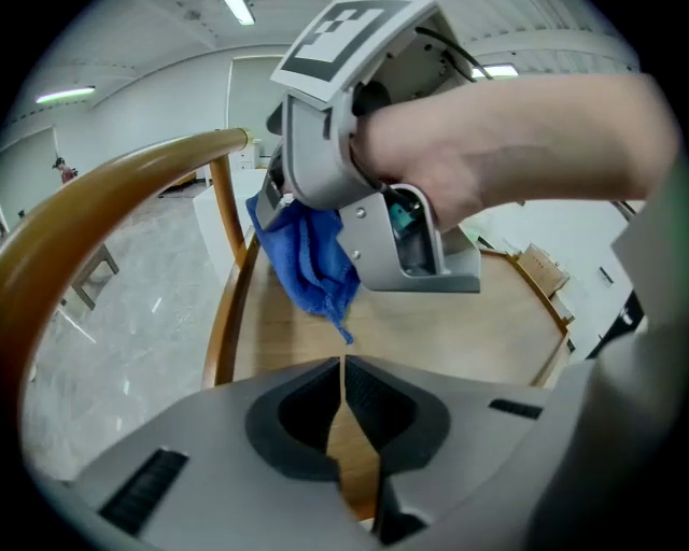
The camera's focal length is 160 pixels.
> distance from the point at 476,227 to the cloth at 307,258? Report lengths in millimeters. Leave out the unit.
3414
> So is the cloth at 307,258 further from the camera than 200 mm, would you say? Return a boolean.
false
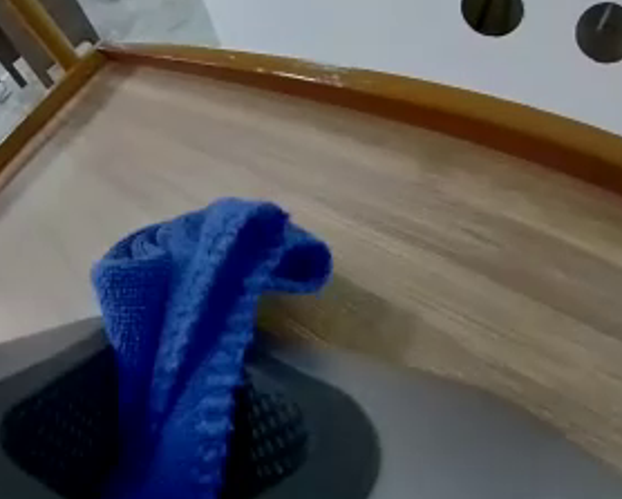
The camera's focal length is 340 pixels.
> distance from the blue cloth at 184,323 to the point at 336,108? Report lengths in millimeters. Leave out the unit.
116
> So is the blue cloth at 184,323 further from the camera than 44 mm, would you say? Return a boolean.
true
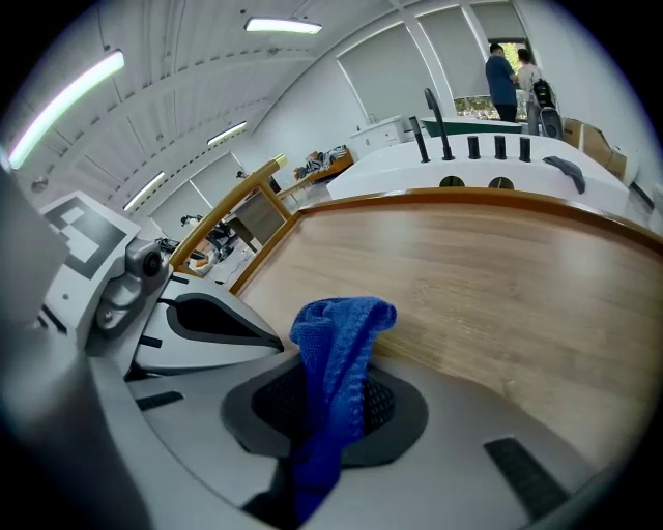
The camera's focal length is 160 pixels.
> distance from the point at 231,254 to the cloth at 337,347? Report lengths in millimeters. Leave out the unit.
4191
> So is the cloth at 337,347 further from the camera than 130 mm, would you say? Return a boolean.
false
